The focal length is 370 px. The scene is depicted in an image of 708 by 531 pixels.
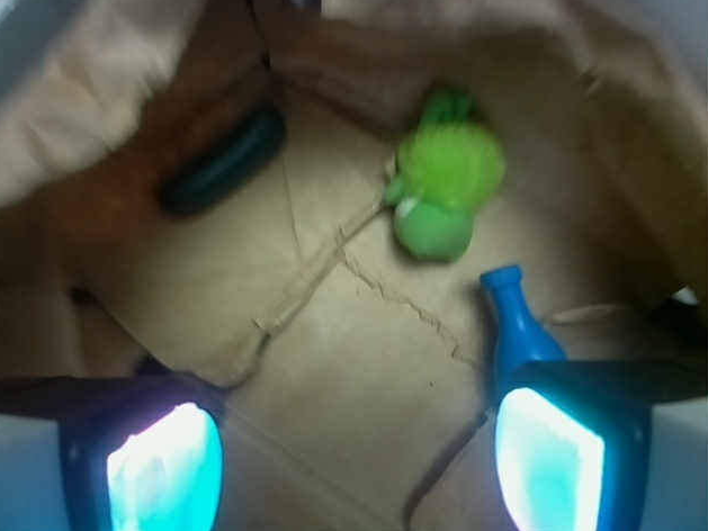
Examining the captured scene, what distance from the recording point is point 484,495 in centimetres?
16.8

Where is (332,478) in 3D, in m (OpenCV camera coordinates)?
(-0.010, 0.102, 0.172)

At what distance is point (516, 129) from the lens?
0.553 ft

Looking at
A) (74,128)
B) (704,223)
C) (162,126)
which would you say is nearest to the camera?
(74,128)

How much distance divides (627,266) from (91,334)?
0.269 meters

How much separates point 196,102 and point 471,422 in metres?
0.203

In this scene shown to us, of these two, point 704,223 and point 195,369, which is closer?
point 704,223

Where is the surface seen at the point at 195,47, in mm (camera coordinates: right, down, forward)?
(-63, -86, 140)

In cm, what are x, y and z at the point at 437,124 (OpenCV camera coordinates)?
(3.5, -5.9, 15.7)

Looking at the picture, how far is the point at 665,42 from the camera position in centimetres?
9.7

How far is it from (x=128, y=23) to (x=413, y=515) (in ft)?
0.708

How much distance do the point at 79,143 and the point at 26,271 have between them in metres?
0.055

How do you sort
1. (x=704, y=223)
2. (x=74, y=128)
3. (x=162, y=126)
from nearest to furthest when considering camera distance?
(x=74, y=128) → (x=704, y=223) → (x=162, y=126)

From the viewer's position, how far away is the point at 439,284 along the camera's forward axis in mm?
188

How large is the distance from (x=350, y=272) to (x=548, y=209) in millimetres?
103

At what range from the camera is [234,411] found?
175 millimetres

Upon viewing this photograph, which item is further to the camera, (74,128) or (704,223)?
(704,223)

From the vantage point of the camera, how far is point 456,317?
18.6 cm

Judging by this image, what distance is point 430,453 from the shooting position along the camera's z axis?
0.176 m

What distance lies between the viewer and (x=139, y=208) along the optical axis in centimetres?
18.0

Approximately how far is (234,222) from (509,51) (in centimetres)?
14.2

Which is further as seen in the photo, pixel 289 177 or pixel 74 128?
pixel 289 177

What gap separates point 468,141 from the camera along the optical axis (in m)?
0.154
